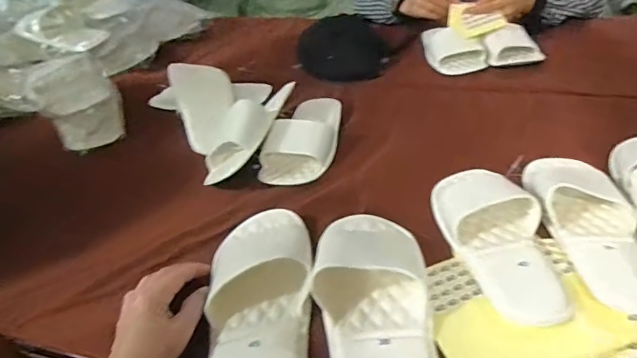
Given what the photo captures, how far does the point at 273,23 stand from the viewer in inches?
44.71

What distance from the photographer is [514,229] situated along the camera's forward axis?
1.680 feet

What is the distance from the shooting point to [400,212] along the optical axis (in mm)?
617

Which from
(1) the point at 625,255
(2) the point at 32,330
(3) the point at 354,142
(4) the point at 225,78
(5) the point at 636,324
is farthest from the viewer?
(4) the point at 225,78

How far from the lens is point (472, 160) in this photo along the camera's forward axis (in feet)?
2.390

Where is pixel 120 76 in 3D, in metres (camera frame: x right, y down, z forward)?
(-0.438, -0.228, 1.050)

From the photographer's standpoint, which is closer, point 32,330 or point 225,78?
point 32,330

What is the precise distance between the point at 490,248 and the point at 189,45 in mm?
962

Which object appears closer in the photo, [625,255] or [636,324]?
[636,324]

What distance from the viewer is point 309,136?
2.246ft

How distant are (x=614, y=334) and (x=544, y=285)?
2.73 inches

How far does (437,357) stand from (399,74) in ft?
1.949

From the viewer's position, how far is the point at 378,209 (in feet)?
2.019

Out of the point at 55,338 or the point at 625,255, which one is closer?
the point at 625,255

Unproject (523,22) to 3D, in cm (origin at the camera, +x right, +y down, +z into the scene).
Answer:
(42.8, -32.7, 92.9)

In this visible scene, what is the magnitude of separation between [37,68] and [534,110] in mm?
886

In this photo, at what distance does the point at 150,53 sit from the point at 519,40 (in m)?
0.840

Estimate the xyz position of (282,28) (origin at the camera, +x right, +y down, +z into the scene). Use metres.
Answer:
(-0.088, -0.373, 1.142)

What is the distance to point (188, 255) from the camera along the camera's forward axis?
584 millimetres

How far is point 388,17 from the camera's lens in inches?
41.79

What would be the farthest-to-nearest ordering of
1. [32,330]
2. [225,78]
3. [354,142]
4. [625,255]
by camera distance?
[225,78] → [354,142] → [32,330] → [625,255]

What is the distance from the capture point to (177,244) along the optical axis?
1.963 ft

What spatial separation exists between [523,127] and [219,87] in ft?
1.709
